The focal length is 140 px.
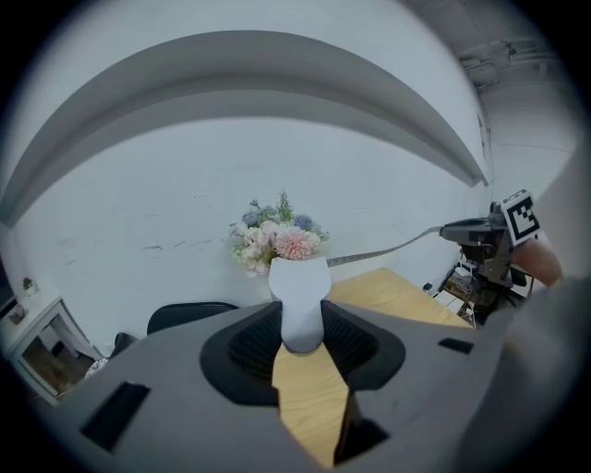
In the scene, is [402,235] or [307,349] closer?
[307,349]

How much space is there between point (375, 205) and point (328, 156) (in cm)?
27.1

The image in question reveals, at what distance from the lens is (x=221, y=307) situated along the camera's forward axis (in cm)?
38.2

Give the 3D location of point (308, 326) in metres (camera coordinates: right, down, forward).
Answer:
(0.010, 0.074, 0.101)

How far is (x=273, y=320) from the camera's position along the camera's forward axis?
0.09 metres

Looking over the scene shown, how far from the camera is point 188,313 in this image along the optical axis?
1.133 feet

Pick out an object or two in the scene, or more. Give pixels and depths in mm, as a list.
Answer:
- white case (300, 310): 106 mm

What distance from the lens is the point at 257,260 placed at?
0.24 meters

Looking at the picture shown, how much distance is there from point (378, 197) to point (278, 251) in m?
0.48

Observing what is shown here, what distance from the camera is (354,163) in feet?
1.42

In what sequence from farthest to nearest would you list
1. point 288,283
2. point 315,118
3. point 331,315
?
point 315,118, point 288,283, point 331,315

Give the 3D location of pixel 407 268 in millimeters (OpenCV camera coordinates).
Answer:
(677, 204, 708)

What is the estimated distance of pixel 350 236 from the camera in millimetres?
504

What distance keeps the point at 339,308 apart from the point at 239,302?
0.45 metres

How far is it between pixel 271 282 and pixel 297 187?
0.34 meters

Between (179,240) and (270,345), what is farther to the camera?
(179,240)

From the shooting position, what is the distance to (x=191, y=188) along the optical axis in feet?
1.03

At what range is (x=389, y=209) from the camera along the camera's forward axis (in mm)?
533
